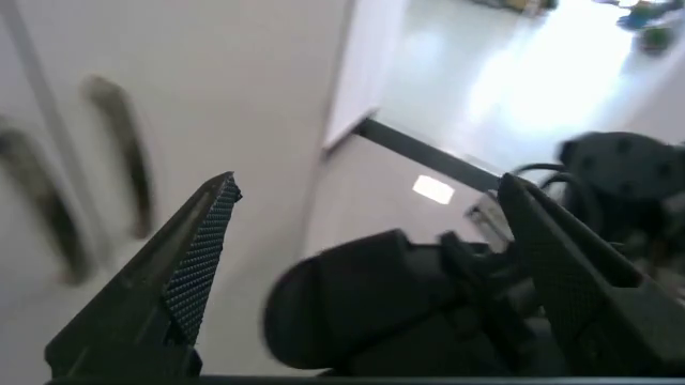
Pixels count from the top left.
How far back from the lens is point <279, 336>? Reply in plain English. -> I'd estimate 27.5 centimeters.
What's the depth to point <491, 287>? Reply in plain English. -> It's roughly 25.0 centimeters from the lens.
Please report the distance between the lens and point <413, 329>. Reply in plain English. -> It's 25.4 centimeters away.
